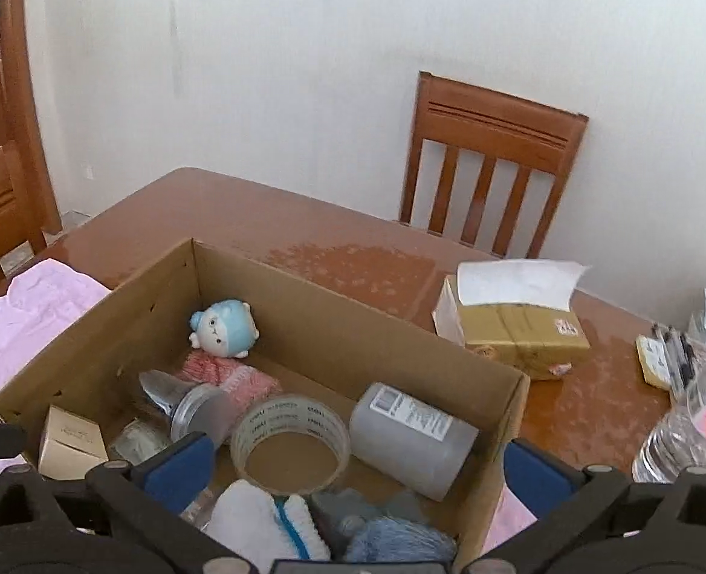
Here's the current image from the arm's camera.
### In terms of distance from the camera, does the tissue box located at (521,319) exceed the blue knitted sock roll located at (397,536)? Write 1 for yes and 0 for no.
1

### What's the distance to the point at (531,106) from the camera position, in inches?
It's about 35 inches away.

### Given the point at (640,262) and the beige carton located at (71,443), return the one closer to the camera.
Going with the beige carton located at (71,443).

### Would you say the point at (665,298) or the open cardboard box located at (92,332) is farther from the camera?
I think the point at (665,298).

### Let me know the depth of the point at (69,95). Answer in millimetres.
The depth is 1491 millimetres.

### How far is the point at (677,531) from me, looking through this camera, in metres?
Depth: 0.05 metres.

